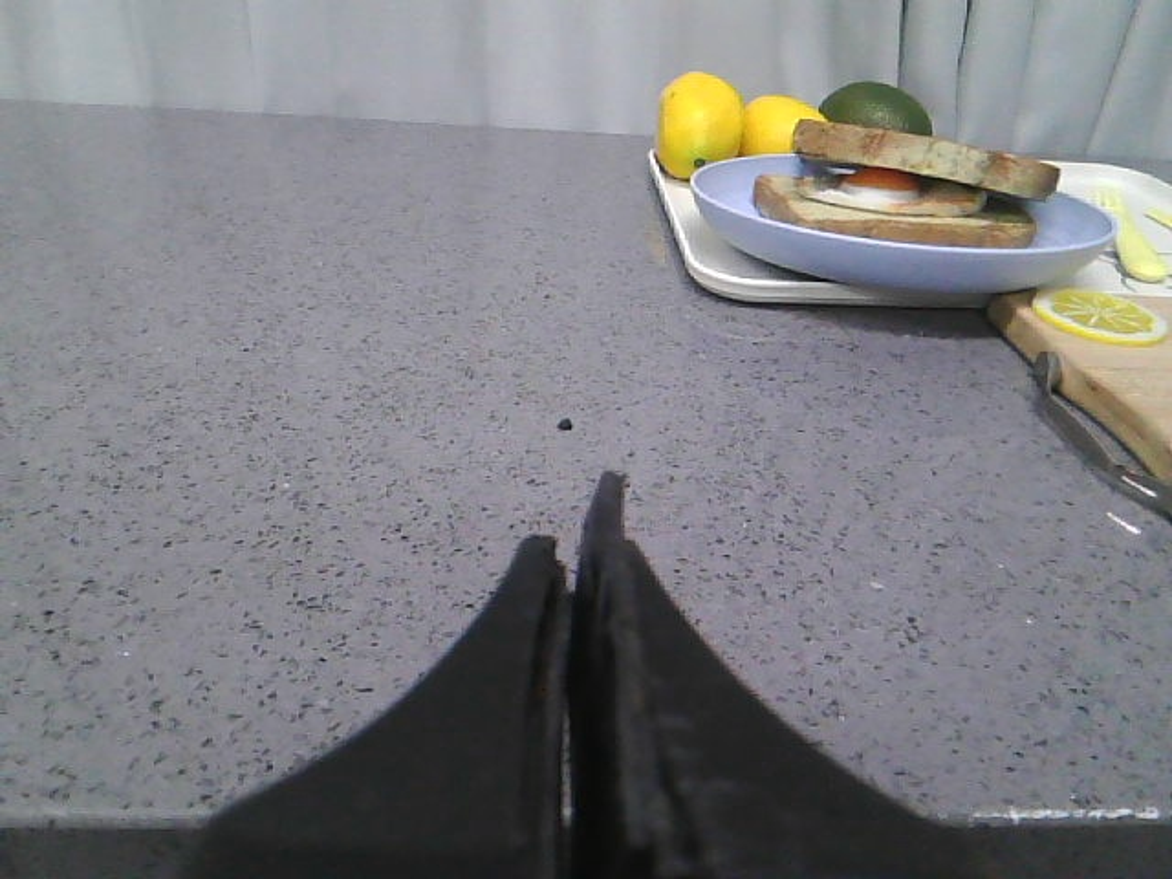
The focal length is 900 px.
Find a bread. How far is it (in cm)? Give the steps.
Location: (1002, 224)
Edge pixels: (752, 198), (1035, 229)
Size in pixels = sqrt((1035 - 752)^2 + (229 - 198)^2) = 285 px
Actual size: about 15.7 cm
Depth = focal length * actual size / size in pixels = 900 * 15.7 / 285 = 49.6 cm
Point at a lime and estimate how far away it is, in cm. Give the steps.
Location: (876, 105)
Edge pixels: (826, 97), (926, 112)
Size in pixels = sqrt((926 - 826)^2 + (112 - 97)^2) = 101 px
Actual size: about 6.9 cm
Depth = focal length * actual size / size in pixels = 900 * 6.9 / 101 = 61.5 cm
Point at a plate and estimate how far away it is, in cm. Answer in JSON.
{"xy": [1059, 215], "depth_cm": 50.8}
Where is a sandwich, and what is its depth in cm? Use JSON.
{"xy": [885, 184], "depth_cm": 49.0}
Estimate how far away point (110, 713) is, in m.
0.218
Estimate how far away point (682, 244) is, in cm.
49.0
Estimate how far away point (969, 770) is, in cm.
21.8
